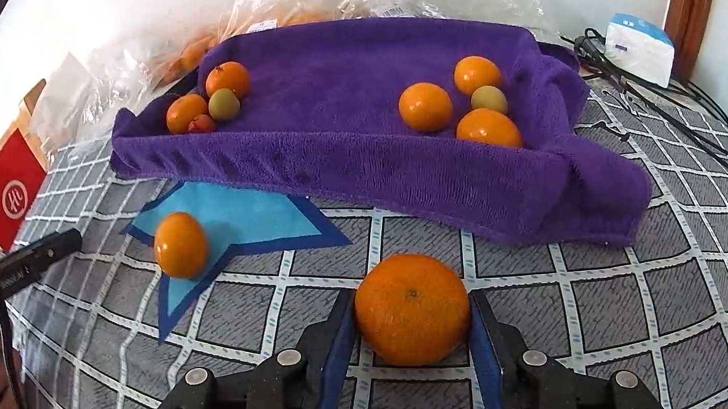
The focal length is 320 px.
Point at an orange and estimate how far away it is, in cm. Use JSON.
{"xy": [412, 311], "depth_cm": 9.8}
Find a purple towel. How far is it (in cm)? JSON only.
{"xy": [327, 70], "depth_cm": 26.3}
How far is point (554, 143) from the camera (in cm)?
13.1
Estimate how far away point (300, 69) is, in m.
0.271
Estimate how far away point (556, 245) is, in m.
0.141
